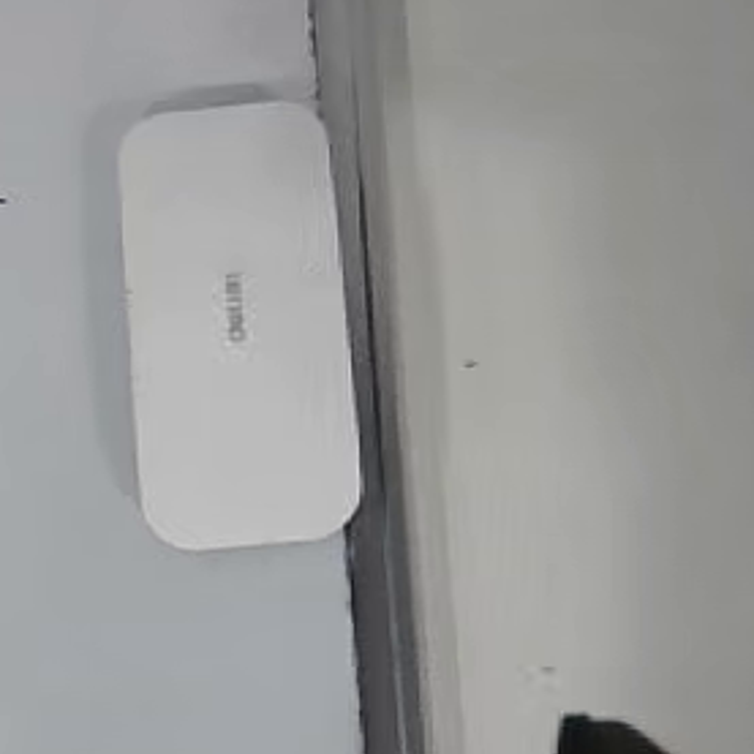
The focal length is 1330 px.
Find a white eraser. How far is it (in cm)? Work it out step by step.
Position in the image: (246, 415)
Edge pixels: (219, 109), (255, 543)
Size in pixels = sqrt((255 - 219)**2 + (543 - 109)**2) = 435 px
Actual size ~ 12.8 cm
Distance = focal length * actual size / size in pixels = 1330 * 12.8 / 435 = 39.1 cm
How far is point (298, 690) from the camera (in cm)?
38.0
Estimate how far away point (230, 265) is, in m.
0.374
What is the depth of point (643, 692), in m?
0.380
